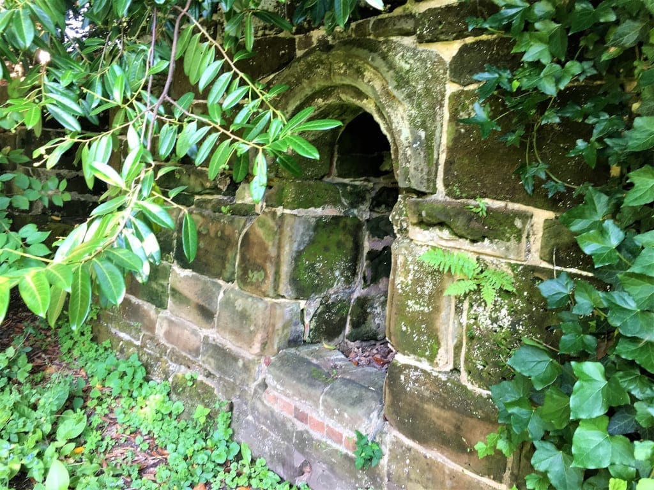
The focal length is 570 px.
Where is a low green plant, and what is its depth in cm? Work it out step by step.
Position in the image: (469, 274)
Edges: (423, 254), (513, 291)
Span in pixels = sqrt((513 - 423)^2 + (291 - 254)^2) = 97 px
Actual span ≈ 25.6 cm
Depth = focal length * actual span / span in pixels = 570 * 25.6 / 97 = 150.4 cm
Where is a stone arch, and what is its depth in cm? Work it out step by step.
Position in the image: (379, 96)
Edges: (306, 53), (440, 136)
Span in pixels = sqrt((440 - 306)^2 + (136 - 53)^2) = 158 px
Actual span ≈ 45.3 cm
Depth = focal length * actual span / span in pixels = 570 * 45.3 / 158 = 163.4 cm
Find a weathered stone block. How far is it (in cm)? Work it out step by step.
Position in the image: (508, 161)
Edges: (447, 147), (604, 179)
Span in pixels = sqrt((604 - 447)^2 + (179 - 147)^2) = 160 px
Actual span ≈ 41.5 cm
Depth = focal length * actual span / span in pixels = 570 * 41.5 / 160 = 147.8 cm
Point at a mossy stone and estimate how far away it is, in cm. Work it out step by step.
Position in the image: (506, 325)
Edges: (469, 380), (543, 268)
Span in pixels = sqrt((543 - 469)^2 + (380 - 268)^2) = 134 px
Actual span ≈ 34.9 cm
Depth = focal length * actual span / span in pixels = 570 * 34.9 / 134 = 148.5 cm
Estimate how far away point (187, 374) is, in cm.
247.0
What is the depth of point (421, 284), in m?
1.629
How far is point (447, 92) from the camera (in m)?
1.540
